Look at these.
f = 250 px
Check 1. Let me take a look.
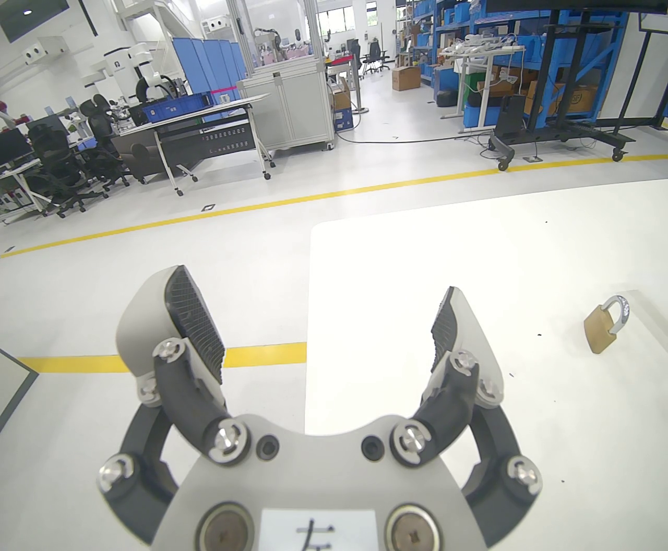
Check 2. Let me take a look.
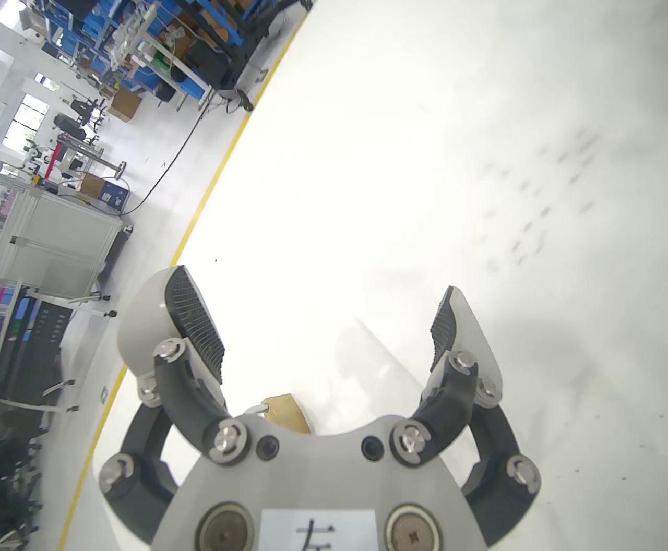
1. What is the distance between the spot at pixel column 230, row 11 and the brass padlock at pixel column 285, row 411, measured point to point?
271.2 centimeters.
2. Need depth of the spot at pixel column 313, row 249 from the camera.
26.0 centimeters.
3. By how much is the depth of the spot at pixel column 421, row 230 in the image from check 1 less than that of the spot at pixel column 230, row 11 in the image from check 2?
129.6 centimeters.
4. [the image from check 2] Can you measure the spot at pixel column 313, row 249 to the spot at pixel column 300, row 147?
14.8 centimeters.
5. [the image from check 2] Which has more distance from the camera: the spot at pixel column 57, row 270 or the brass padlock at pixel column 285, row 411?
The spot at pixel column 57, row 270.
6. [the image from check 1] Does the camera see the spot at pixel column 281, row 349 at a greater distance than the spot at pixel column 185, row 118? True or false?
False.
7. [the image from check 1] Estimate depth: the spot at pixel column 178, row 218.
238.5 centimeters.
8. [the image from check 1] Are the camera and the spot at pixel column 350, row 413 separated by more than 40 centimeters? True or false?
False.
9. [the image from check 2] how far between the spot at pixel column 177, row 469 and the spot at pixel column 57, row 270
306.9 centimeters.
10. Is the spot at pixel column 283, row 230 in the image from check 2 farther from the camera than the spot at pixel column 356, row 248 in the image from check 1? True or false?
False.
